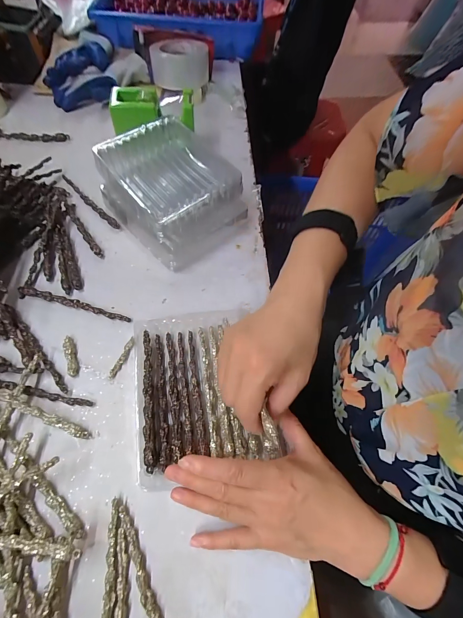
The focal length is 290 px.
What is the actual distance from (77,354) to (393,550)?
1.179ft

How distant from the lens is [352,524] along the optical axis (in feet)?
0.708

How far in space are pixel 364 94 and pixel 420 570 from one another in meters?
2.425

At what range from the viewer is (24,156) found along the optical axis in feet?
1.689

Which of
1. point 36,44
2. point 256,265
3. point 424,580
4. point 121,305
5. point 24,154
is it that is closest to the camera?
point 424,580

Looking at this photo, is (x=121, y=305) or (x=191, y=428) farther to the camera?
(x=121, y=305)

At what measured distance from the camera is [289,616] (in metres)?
0.210

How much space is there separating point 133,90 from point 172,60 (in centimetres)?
18.5

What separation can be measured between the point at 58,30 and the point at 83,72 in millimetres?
230

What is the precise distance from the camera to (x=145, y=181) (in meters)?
0.446

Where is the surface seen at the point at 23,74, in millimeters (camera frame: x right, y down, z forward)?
(-435, -470, 645)

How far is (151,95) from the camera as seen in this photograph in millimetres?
476

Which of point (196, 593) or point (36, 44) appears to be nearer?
point (196, 593)

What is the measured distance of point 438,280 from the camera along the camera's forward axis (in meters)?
0.204

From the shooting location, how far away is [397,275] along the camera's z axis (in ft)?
0.783

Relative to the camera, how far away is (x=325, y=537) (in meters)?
0.217

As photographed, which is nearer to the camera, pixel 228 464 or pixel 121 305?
pixel 228 464

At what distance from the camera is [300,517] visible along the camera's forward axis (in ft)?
0.717

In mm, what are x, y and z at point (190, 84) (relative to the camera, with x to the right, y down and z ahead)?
(-91, -449, 665)

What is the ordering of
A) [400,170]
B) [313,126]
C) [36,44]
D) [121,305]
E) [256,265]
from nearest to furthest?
[400,170] → [121,305] → [256,265] → [36,44] → [313,126]

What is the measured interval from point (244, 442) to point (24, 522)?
21.5 cm

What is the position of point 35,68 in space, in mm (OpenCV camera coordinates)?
(-407, -478, 645)

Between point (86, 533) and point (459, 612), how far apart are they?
1.007 feet
